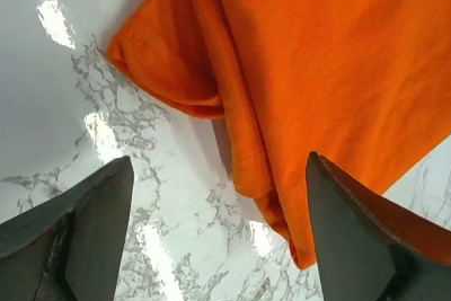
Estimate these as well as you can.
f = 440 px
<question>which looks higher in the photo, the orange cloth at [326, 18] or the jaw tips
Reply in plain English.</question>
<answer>The orange cloth at [326, 18] is higher in the photo.</answer>
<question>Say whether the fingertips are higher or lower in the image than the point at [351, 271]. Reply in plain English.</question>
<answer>The fingertips are higher in the image.</answer>
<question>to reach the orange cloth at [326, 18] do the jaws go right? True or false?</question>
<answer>true</answer>
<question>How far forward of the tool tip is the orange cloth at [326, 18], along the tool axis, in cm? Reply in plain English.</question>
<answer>6.7 centimetres in the pointing direction.</answer>
